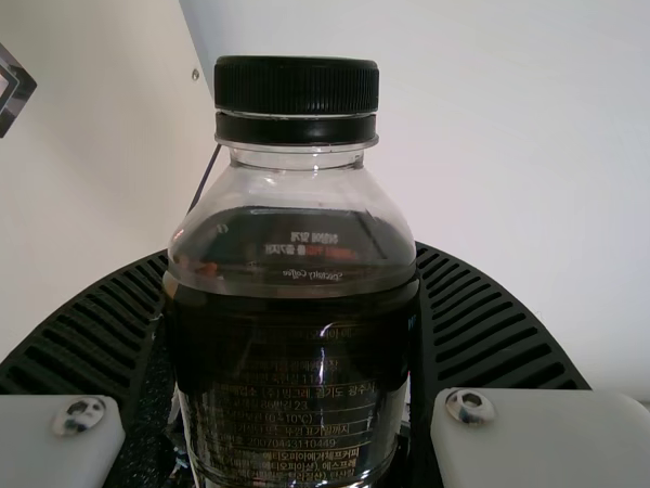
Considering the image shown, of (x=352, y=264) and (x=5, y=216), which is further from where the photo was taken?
(x=5, y=216)

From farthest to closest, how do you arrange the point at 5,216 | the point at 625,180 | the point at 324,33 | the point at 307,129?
the point at 625,180
the point at 324,33
the point at 5,216
the point at 307,129

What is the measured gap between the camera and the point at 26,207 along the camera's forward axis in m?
0.342

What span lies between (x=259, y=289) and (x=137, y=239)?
0.492 m

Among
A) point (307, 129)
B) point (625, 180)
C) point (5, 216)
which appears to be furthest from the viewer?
point (625, 180)

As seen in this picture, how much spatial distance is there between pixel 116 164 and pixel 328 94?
1.376 ft

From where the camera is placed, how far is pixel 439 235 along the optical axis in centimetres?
75.1

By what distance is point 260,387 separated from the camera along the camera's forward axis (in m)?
0.089

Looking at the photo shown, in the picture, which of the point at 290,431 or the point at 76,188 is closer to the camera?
the point at 290,431

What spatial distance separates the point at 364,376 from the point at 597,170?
616mm

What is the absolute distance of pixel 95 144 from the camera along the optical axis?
39.9 centimetres

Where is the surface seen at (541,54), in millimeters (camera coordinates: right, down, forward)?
(243, -213, 469)

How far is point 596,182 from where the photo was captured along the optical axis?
0.590 meters

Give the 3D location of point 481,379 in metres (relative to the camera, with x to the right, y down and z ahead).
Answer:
(0.029, 0.025, 0.080)

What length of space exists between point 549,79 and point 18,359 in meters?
0.561

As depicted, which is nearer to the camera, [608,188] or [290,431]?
[290,431]

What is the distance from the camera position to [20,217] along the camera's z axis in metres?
0.338

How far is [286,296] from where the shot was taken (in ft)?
0.281

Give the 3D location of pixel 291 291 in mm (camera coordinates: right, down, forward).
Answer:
(-7, 9, 86)

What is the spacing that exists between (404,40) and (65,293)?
0.455 meters

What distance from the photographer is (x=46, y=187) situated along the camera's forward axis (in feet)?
1.163

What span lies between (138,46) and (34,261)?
231 mm

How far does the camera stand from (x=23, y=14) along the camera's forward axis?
28.4 centimetres
